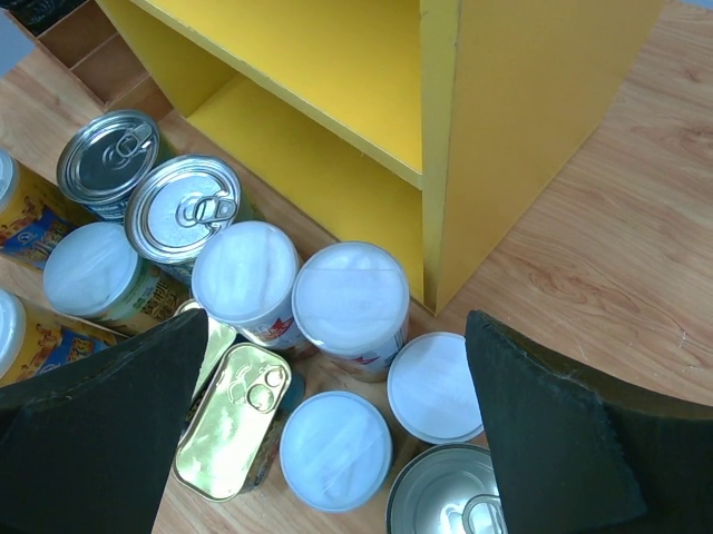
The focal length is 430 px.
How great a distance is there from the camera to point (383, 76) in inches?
8.18

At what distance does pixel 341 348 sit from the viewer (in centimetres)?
23.2

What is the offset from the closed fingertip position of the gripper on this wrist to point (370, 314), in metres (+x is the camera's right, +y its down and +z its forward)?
(0.016, 0.008, 0.085)

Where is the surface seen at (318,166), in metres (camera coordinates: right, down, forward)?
(-0.034, -0.095, 0.420)

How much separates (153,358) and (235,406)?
202 millimetres

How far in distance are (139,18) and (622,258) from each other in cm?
44.1

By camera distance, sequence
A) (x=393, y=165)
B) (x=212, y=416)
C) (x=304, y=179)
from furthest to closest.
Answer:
(x=304, y=179), (x=212, y=416), (x=393, y=165)

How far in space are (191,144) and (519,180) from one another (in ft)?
1.126

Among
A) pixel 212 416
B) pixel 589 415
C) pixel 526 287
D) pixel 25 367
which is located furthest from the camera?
pixel 526 287

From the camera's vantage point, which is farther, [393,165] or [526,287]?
[526,287]

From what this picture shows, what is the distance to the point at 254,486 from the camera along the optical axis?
305mm

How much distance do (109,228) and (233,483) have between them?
20.6cm

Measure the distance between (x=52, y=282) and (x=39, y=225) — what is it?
0.043 m

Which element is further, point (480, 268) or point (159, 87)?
point (159, 87)

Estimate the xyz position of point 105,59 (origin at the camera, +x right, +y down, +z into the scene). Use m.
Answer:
(-0.281, -0.232, 0.486)

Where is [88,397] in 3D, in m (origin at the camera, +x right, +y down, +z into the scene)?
(-0.052, 0.026, 0.084)

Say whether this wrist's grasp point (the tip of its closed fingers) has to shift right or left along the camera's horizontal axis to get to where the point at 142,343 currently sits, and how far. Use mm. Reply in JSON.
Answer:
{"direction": "left", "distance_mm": 47}

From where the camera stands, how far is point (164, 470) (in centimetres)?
11.7

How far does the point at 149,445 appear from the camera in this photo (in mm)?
109

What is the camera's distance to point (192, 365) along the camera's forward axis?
0.138 meters

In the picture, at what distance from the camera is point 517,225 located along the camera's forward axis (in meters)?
0.369

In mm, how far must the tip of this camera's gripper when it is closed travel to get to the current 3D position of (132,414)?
68

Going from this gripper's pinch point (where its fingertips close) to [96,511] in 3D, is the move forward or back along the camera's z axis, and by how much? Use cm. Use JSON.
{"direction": "back", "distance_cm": 6.2}

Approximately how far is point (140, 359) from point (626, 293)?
34.9 centimetres

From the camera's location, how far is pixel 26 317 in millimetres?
252

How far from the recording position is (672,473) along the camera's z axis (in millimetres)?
55

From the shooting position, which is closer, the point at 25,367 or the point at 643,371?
the point at 25,367
